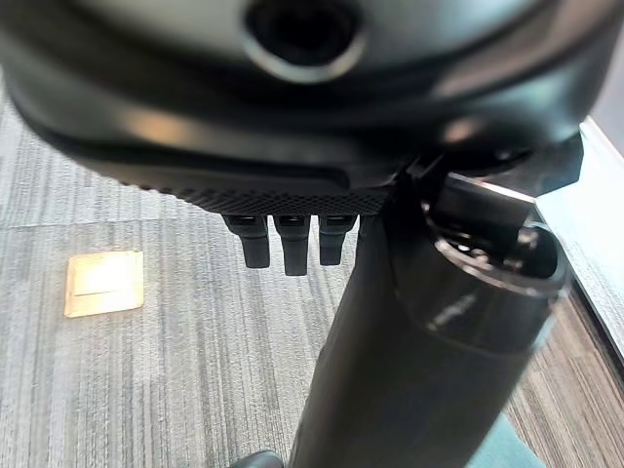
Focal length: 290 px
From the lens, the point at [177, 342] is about 55.1 centimeters away.
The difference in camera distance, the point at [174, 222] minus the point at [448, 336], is 54.9 centimeters.
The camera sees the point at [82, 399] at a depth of 49.1 centimeters.
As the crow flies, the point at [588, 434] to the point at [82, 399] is 105.6 centimeters.
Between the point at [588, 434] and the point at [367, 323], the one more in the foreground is the point at [367, 323].
